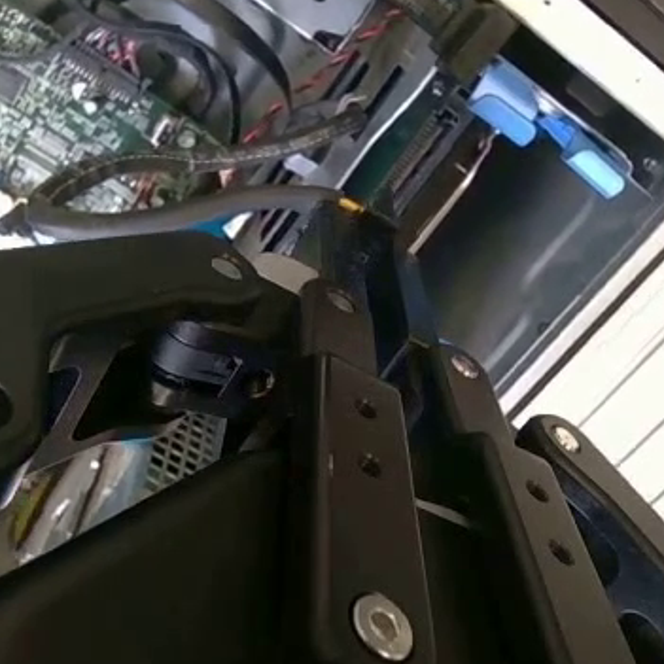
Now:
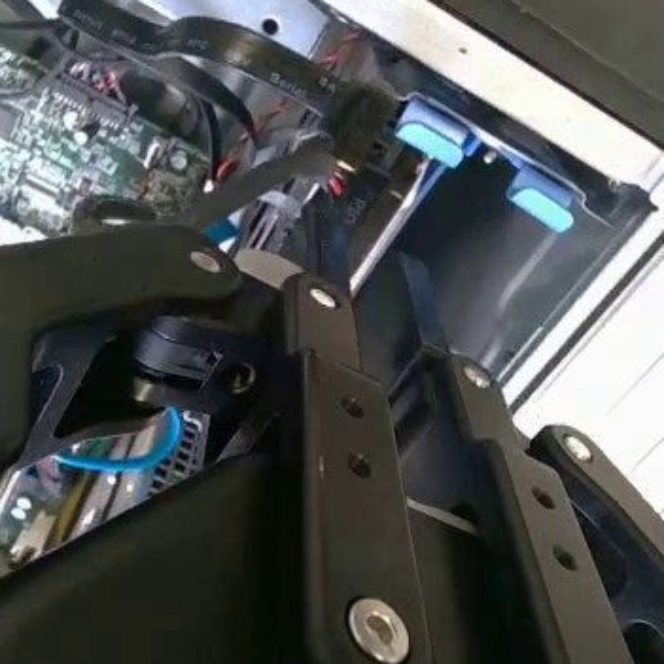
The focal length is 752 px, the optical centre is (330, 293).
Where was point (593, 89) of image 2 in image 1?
[662, 52]
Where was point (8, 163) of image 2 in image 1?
[7, 130]
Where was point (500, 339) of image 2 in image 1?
[527, 315]
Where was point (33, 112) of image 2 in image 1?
[39, 79]
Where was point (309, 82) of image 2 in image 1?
out of view
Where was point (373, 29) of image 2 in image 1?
out of view
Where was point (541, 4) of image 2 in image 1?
out of view
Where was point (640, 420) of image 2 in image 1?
[609, 434]
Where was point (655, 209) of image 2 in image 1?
out of view
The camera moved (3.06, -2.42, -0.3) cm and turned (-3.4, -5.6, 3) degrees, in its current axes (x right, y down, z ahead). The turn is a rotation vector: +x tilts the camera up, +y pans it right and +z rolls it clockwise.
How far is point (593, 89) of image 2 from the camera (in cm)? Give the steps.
Match in image 1: (662, 52)
Lens distortion: small
Without the rotation = (662, 52) rotated by (3.4, 5.6, -3) degrees = (747, -32)
Disparity in x = 747 - 593 = 154 px
Pixels from centre = 747 - 330 = 417 px
Depth = (focal length * move right - pixels from centre * move ahead) / disparity = (752 * 3.06 - 417 * (-0.3)) / 154 = (2301.12 - (-125.1)) / 154 = 2426.22 / 154 = 15.8 cm
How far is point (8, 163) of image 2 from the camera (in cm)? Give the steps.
Match in image 1: (7, 130)
Lens distortion: small
Without the rotation = (7, 130) rotated by (3.4, 5.6, -3) degrees = (78, 104)
Disparity in x = 78 - 8 = 70 px
Pixels from centre = 78 - 330 = -252 px
Depth = (focal length * move right - pixels from centre * move ahead) / disparity = (752 * 3.06 - (-252) * (-0.3)) / 70 = (2301.12 - 75.6) / 70 = 2225.52 / 70 = 31.8 cm
